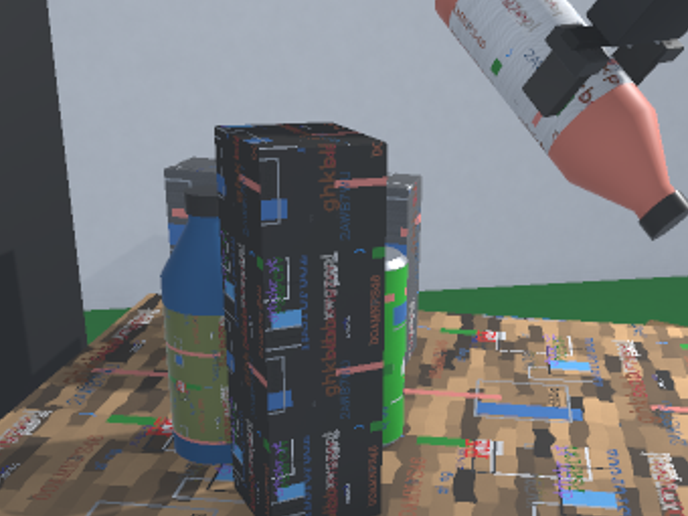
Give me the direct distance from the bottle @ (x=599, y=114) to the spot at pixel (x=397, y=324). Give it in centimetres. Use a full sentence. The bottle @ (x=599, y=114) and the spot at pixel (x=397, y=324) sit about 18.9 centimeters from each other.
Between the spot at pixel (x=237, y=470) and the box @ (x=304, y=320), how far is it, in centimetres? Use a full sentence. The spot at pixel (x=237, y=470) lies at a distance from the box @ (x=304, y=320) of about 13.2 centimeters.
What's the distance to the bottle @ (x=599, y=114) from the camera position, in centimetres? Use a full sentence. Relative to the camera, the bottle @ (x=599, y=114) sits at a depth of 51.5 centimeters.
How far is the box @ (x=304, y=320) from where the picture was taken, in centimetres? Use a full sentence. Looking through the camera, the box @ (x=304, y=320) is about 49.2 centimeters away.
Which of the spot at pixel (x=193, y=286) and the spot at pixel (x=312, y=185) is the camera farther from? Use a full sentence. When the spot at pixel (x=193, y=286) and the spot at pixel (x=312, y=185) are compared by camera distance, the farther is the spot at pixel (x=193, y=286).
For the log: distance between the spot at pixel (x=284, y=508) and the spot at pixel (x=197, y=409), in centimetres? Use a full sentence. A string stretched from the spot at pixel (x=284, y=508) to the spot at pixel (x=197, y=409) would measure 11.2 centimeters.
the depth at the spot at pixel (x=237, y=470), in centimetres? Use a full sentence. From the lens, the spot at pixel (x=237, y=470) is about 56.9 centimeters away.
